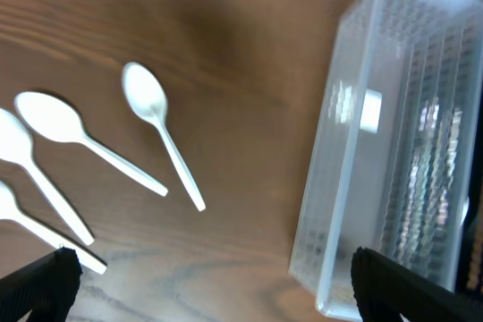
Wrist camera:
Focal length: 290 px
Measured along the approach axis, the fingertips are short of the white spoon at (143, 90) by 0.240 metres.
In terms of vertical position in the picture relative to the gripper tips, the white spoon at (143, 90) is further up.
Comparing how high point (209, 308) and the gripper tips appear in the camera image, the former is lower.
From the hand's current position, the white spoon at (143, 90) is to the left.
